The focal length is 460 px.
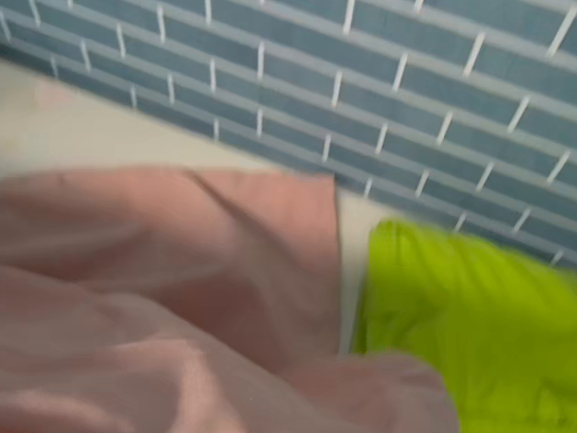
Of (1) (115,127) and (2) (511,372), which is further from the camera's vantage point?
(1) (115,127)

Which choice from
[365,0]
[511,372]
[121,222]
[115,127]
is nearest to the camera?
[511,372]

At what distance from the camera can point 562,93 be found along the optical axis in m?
0.437

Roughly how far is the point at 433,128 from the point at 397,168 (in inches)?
2.85

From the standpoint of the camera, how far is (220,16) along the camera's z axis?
21.21 inches

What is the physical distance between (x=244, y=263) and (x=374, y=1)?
0.272m

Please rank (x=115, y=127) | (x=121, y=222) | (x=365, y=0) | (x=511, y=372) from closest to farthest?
(x=511, y=372) < (x=365, y=0) < (x=121, y=222) < (x=115, y=127)

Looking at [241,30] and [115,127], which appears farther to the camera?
[115,127]

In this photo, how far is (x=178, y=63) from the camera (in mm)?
606

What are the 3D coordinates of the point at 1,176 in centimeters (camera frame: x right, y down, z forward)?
(-32.5, -4.0, 56.8)

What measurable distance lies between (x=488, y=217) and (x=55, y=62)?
2.028 feet

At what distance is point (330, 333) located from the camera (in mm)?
461

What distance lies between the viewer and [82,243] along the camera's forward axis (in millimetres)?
475

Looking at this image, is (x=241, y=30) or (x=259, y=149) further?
(x=259, y=149)

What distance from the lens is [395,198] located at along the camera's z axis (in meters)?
0.606

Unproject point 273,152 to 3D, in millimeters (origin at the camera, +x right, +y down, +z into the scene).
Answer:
(-16, -77, 641)

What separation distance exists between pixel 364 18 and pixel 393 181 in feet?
0.636

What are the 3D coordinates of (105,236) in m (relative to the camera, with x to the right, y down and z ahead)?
(-0.181, 0.022, 0.488)

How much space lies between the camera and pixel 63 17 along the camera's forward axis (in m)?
0.633

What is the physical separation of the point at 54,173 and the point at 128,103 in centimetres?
16.9

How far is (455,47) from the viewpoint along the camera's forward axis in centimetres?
45.3

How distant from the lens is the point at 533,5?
40.3 cm

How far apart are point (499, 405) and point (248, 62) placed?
0.433m
